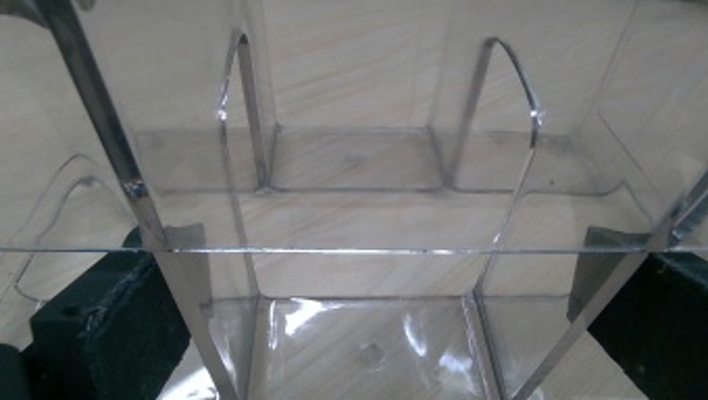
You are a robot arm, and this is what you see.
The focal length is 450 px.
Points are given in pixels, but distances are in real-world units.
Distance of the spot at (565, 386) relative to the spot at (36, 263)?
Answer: 19.6 cm.
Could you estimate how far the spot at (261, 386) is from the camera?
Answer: 14.0 cm.
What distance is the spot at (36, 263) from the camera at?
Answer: 17.1 cm.
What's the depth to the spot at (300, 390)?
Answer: 13.9 cm.
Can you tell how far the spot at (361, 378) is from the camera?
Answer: 14.3 cm.
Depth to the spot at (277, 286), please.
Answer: 16.7 cm.
